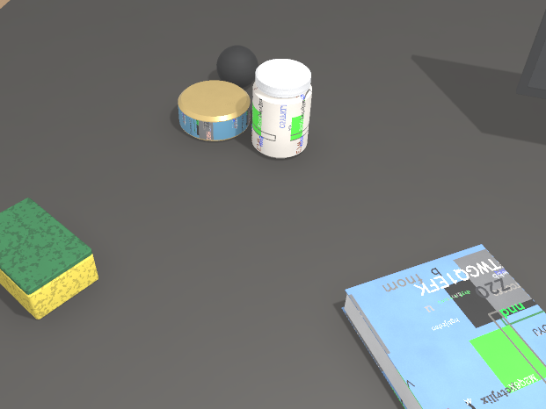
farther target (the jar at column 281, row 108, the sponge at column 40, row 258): the jar
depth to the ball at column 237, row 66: 744 millimeters
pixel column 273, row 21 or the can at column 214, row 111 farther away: pixel column 273, row 21
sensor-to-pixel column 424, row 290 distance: 513 millimeters
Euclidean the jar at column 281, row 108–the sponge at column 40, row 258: 280 millimeters
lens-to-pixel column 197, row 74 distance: 805 millimeters
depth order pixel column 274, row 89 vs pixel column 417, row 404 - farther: pixel column 274, row 89
